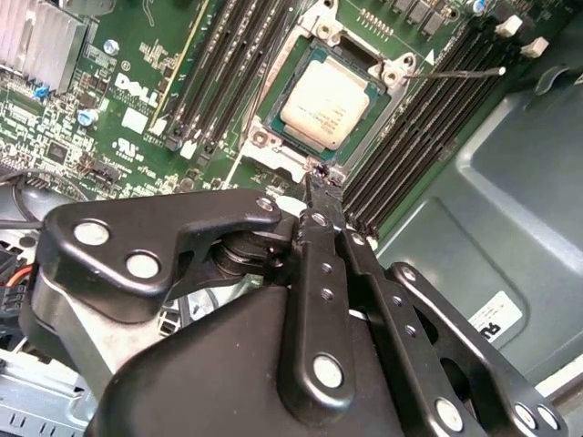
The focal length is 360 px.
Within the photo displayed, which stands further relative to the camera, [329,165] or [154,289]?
[329,165]

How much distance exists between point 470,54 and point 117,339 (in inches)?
8.87

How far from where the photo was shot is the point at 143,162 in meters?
0.235

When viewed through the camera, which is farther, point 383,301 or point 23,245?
point 23,245

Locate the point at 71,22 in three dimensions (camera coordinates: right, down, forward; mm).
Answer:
(-115, -102, 187)

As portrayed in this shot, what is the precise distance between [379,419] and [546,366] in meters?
0.099

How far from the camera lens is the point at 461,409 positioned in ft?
0.227

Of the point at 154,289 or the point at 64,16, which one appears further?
the point at 64,16

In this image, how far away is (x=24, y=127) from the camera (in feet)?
0.729

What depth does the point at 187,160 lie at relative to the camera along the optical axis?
0.770 feet

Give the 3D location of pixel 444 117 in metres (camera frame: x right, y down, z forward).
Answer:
(0.095, -0.061, 0.221)

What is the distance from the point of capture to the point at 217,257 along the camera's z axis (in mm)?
110

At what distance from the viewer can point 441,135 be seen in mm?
228

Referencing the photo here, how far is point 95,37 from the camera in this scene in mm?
200

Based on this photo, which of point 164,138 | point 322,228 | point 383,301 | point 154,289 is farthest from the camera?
point 164,138

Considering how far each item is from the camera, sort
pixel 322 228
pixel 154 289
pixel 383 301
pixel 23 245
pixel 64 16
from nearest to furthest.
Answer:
1. pixel 154 289
2. pixel 383 301
3. pixel 322 228
4. pixel 64 16
5. pixel 23 245

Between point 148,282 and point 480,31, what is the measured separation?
0.215m

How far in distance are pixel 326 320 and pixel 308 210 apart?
58 mm

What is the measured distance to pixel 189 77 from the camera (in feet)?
0.675

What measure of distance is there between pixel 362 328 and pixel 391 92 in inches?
6.57

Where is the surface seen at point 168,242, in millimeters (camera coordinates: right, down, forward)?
(-26, 6, 78)

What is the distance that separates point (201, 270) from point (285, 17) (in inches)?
6.13

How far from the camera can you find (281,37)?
201 millimetres
